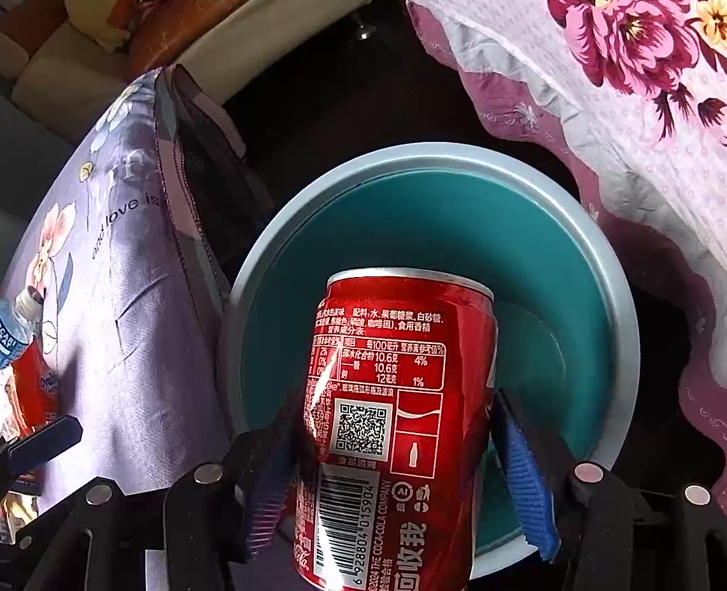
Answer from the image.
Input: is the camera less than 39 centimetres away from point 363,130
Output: no
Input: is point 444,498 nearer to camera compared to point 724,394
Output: yes
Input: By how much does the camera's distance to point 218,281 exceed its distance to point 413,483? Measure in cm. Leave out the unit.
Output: 20.5
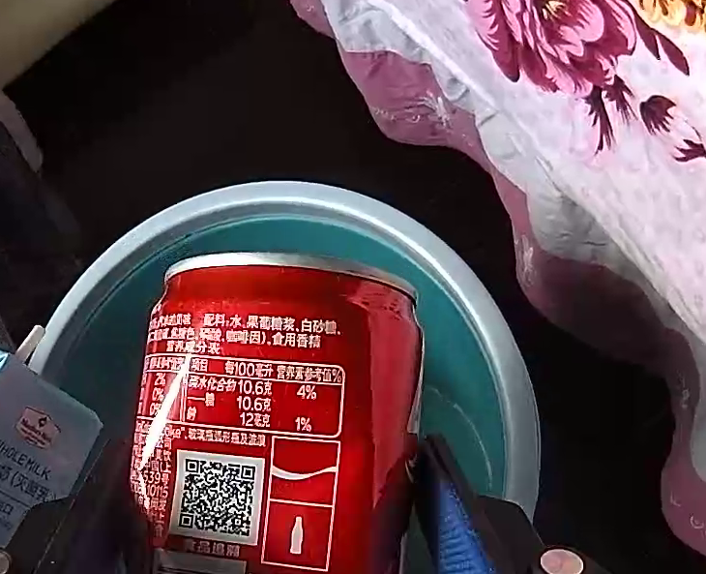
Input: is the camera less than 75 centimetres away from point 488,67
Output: yes
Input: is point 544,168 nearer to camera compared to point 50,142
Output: yes
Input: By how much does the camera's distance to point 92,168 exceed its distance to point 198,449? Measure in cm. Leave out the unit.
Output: 87.6
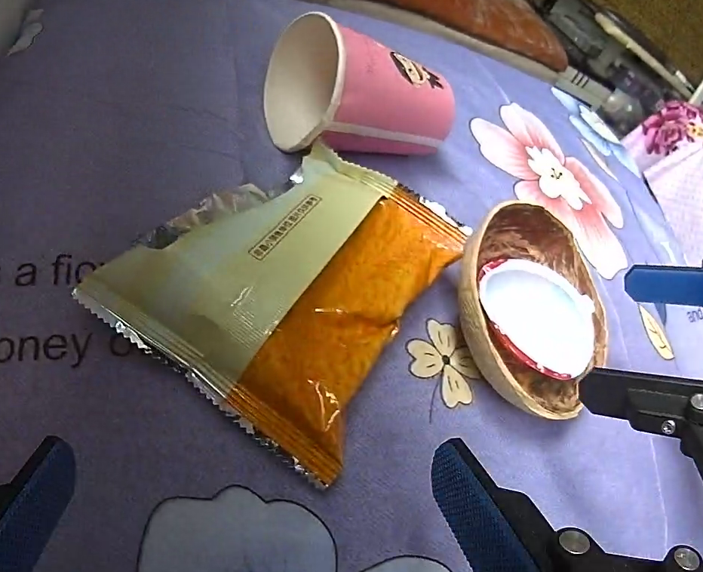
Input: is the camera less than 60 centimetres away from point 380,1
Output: no
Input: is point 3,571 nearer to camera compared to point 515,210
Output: yes
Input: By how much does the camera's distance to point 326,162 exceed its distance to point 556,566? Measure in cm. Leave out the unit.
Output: 14.3
